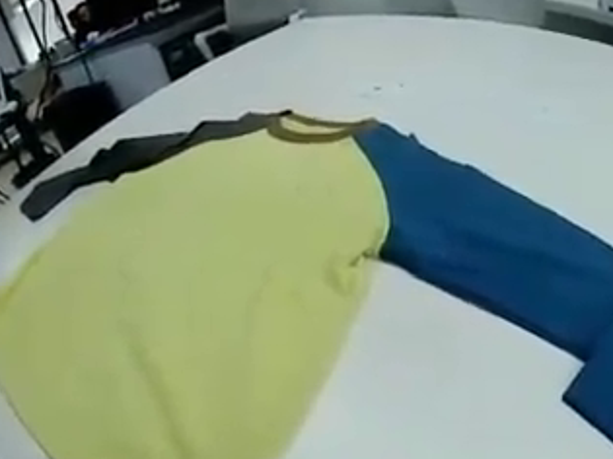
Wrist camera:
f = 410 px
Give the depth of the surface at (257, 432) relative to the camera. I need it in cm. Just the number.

19.8

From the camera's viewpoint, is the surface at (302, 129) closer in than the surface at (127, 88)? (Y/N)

Y

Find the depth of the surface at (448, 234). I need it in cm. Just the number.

29.1

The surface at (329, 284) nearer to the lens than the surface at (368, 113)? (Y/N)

Y

